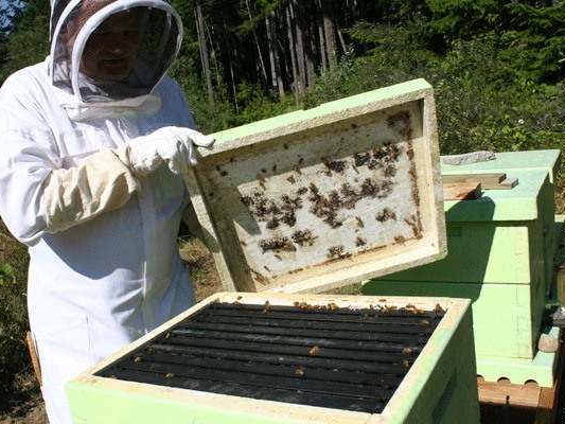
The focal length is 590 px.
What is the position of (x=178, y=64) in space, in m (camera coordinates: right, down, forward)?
(-3.23, -4.59, 18.21)

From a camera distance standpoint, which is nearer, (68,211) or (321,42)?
(68,211)

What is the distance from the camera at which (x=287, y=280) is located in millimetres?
2104

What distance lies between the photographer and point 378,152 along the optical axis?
1.95 meters

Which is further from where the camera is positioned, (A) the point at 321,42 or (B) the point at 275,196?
(A) the point at 321,42

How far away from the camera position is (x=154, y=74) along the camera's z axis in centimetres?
209

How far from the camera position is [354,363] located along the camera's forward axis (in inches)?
49.1

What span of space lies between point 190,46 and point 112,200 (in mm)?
25566

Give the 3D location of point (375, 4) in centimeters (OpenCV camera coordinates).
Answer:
(292, -649, 1851)

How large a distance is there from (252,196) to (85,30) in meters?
0.74

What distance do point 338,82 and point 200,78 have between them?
13.9 metres

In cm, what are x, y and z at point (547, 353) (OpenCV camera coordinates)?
(101, 54, 227)

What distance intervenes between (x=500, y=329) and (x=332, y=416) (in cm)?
145

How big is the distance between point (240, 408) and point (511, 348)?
4.91 ft

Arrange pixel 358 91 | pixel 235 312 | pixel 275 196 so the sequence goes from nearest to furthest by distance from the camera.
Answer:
pixel 235 312 < pixel 275 196 < pixel 358 91

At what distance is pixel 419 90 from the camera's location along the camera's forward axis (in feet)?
5.95

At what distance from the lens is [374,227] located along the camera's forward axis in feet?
6.71

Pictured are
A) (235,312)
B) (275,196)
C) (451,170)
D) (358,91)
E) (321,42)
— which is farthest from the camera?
(321,42)

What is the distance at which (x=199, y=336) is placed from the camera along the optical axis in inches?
60.6

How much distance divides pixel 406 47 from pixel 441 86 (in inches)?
222

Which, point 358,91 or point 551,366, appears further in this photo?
point 358,91

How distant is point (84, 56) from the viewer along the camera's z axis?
6.21 feet

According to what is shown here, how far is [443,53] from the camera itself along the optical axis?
1213 cm
